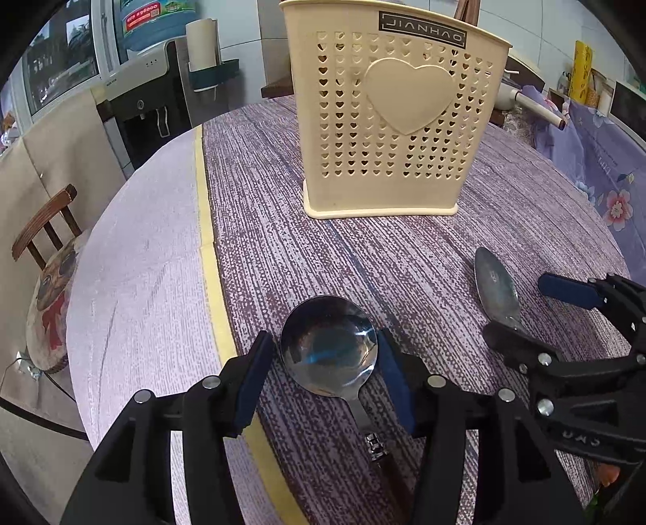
Q: depth from camera for point (292,192)
Report lengths in centimeters.
A: 20.8 cm.
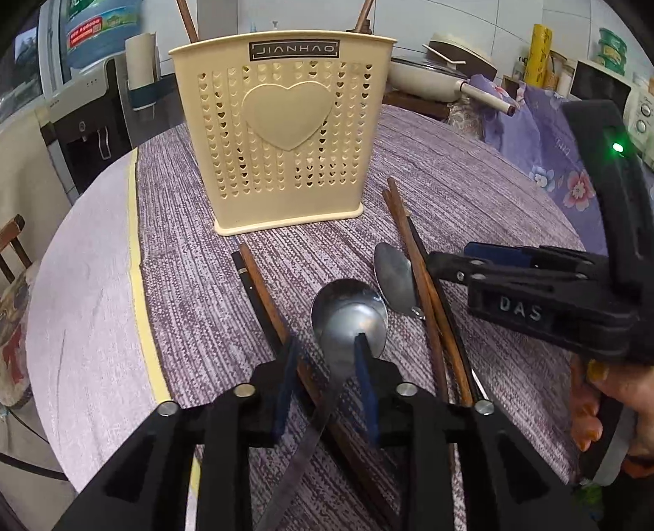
Q: depth from camera for point (493,306)
Report lengths in centimeters.
A: 9.2 cm.
